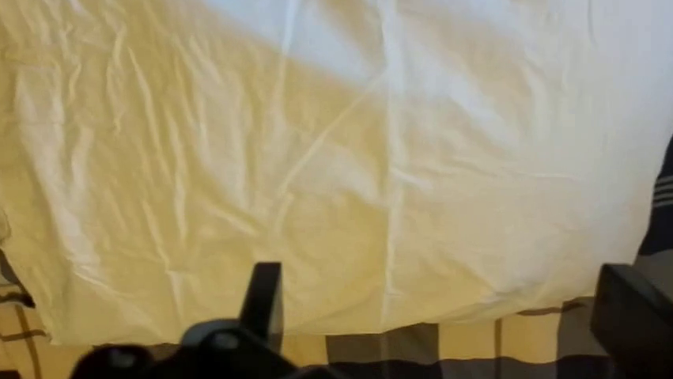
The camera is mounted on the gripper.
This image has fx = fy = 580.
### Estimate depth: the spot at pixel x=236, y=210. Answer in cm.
About 42.1 cm

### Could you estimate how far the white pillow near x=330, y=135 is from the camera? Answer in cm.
About 40.3 cm

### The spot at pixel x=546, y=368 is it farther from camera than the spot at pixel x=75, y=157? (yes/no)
Yes

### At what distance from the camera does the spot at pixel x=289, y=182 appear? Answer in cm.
About 41.3 cm

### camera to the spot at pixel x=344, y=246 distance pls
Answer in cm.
About 43.8 cm

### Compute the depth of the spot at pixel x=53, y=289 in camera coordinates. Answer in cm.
About 48.8 cm

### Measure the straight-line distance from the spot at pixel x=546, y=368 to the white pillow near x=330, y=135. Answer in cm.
About 54.1 cm

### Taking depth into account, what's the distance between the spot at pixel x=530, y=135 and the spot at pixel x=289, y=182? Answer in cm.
About 17.5 cm

